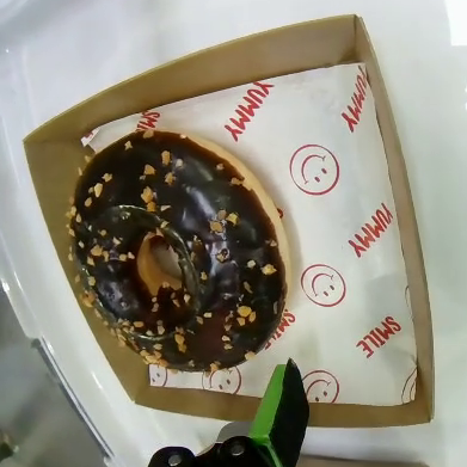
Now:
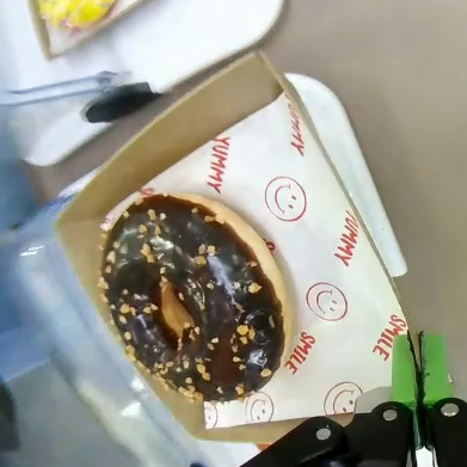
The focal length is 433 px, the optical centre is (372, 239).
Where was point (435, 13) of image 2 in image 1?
out of view
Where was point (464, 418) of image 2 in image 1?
on the gripper
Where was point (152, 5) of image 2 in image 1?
out of view
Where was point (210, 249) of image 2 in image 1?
moved
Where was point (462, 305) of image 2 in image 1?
out of view
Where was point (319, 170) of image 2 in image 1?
moved
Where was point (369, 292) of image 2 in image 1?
moved
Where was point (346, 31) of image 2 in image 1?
out of view
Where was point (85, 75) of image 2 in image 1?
out of view
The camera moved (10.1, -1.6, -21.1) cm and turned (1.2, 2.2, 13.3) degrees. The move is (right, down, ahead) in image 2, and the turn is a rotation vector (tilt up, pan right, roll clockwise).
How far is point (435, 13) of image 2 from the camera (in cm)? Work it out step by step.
In image 1: out of view, so can't triangulate
Depth ~ 31.0 cm
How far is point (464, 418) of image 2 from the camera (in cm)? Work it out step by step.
In image 1: it moves with the camera, so can't triangulate
Depth ~ 10.0 cm
